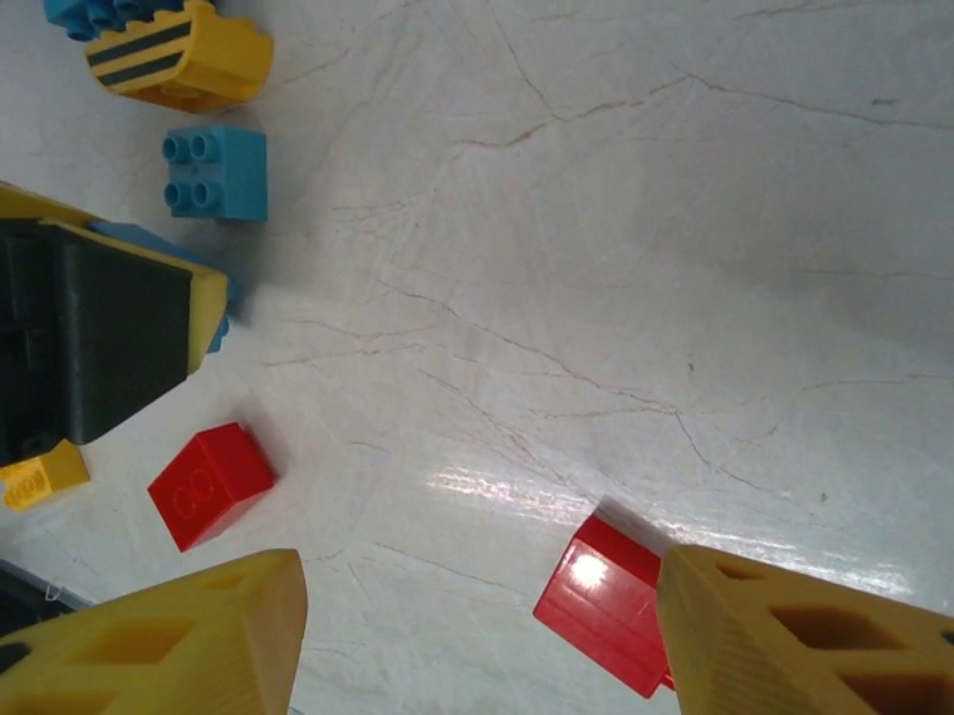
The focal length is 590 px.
To aim at the blue brick near (x=216, y=163), where should the TCP go, across and up or down? No need to be exact.
left 9 centimetres and up 4 centimetres
Say whether the yellow square brick near (x=32, y=480) is less than 70 centimetres from the pincer tips. (yes/no)
yes
how far r the fingers from the red lego near (x=210, y=483)
No need to be exact.
approx. 17 centimetres
How far is it, along the gripper's heading, from the fingertips to the blue brick near (x=216, y=163)? No need to be exact.
approx. 15 centimetres
